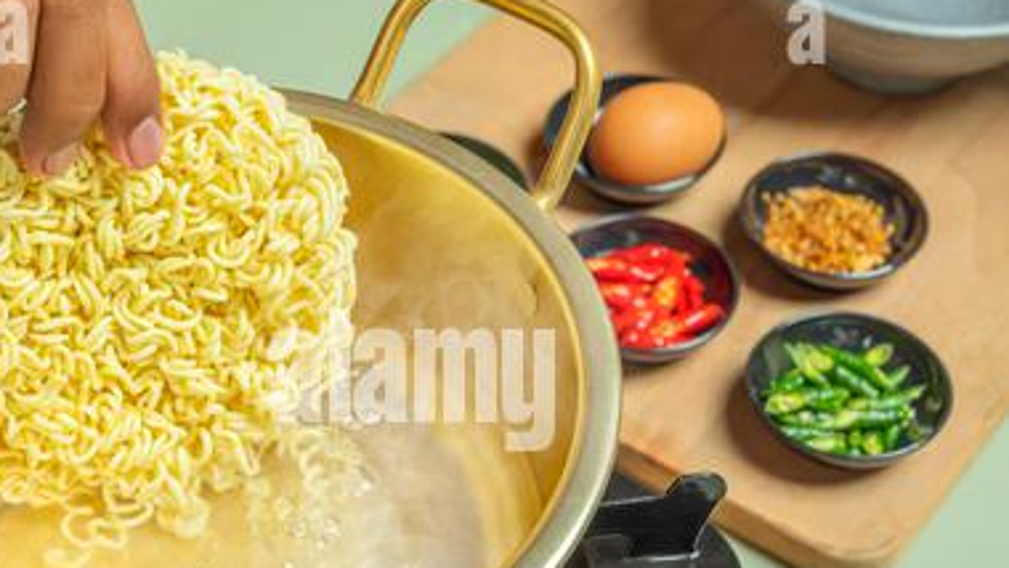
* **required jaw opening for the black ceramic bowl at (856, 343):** 6.8 cm
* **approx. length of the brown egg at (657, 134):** 4.9 cm
